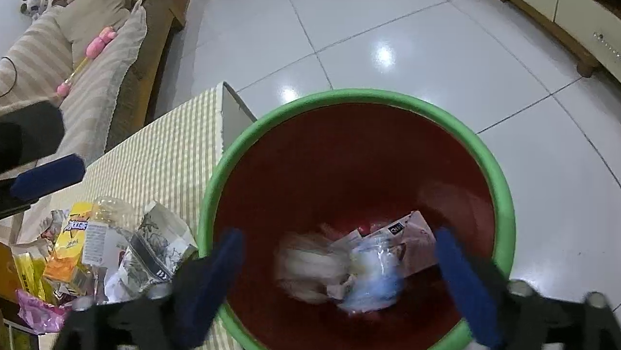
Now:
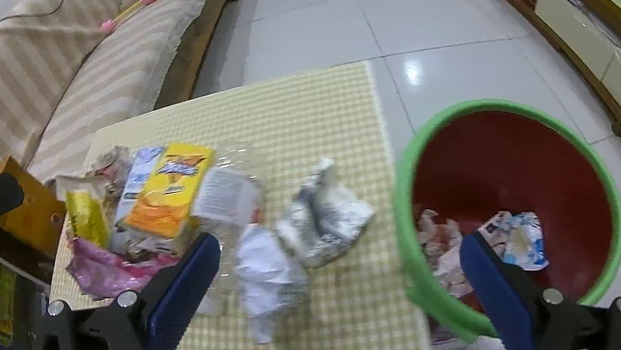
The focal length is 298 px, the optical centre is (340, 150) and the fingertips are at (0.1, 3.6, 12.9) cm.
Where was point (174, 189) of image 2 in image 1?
[72, 243]
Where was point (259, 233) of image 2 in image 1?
[112, 273]
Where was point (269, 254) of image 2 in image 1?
[117, 292]
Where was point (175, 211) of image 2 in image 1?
[72, 261]
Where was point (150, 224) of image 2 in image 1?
[56, 273]
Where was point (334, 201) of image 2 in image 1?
[168, 238]
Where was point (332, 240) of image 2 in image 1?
[162, 275]
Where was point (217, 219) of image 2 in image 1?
[93, 265]
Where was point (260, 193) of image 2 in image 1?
[124, 237]
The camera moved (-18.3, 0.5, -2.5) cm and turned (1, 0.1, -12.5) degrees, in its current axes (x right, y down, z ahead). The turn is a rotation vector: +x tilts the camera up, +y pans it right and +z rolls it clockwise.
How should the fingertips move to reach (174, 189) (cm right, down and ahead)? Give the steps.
Same point in image 1: (72, 243)
Lens distortion: too large to triangulate
Estimated depth ~ 26.1 cm
Right of the camera ~ -16.5 cm
Down from the camera ~ 3.9 cm
Offset = (right, down, depth) - fingertips = (-16.5, 3.9, 26.1) - (0.1, 3.6, 12.9) = (-16.6, 0.3, 13.2) cm
Between the fingers? no
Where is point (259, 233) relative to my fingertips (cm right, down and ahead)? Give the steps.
Same point in image 1: (112, 273)
Lens distortion: too large to triangulate
Estimated depth ~ 23.6 cm
Right of the camera ~ -6.8 cm
Down from the camera ~ 7.0 cm
Offset = (right, down, depth) - fingertips = (-6.8, 7.0, 23.6) - (0.1, 3.6, 12.9) = (-6.9, 3.4, 10.7) cm
Between the fingers? no
